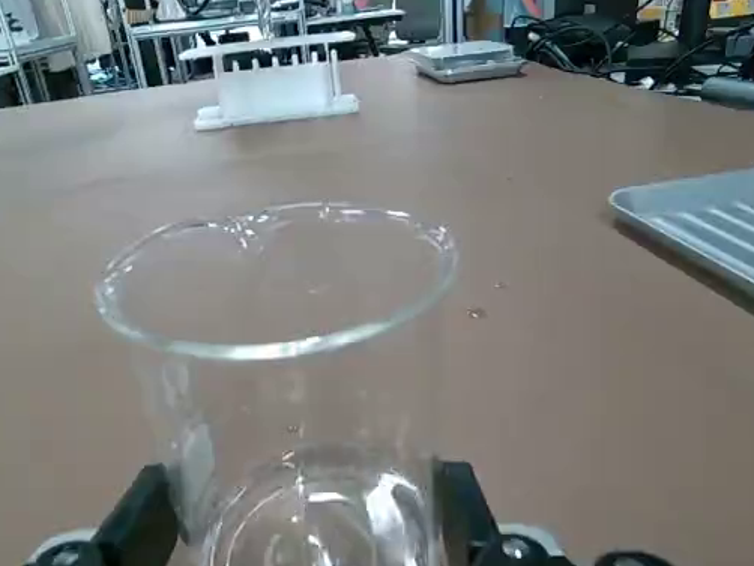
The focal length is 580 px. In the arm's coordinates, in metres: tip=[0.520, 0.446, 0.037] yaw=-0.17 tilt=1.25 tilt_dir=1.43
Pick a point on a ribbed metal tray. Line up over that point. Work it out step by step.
Ribbed metal tray: pixel (744, 224)
Where the gripper would land: (312, 476)
Offset right in the image ≈ 0.242 m
Offset up in the image ≈ 0.203 m
Image right, in the arm's axes = (cos(yaw), sin(yaw)) = (cos(-0.17), sin(-0.17)) = (0.986, -0.169)
Image up, in the arm's axes = (-sin(yaw), cos(yaw)) = (0.169, 0.986)
Move = offset right * image right + offset up * image up = 0.242 * (0.986, -0.169) + 0.203 * (0.169, 0.986) = (0.273, 0.159) m
Goal = tip + move = (0.520, 0.446) + (0.273, 0.159) = (0.793, 0.605) m
Length of the move = sqrt(0.273^2 + 0.159^2) = 0.316 m
Lined up before moving (within 0.02 m)? 0.316 >= 0.02, so no
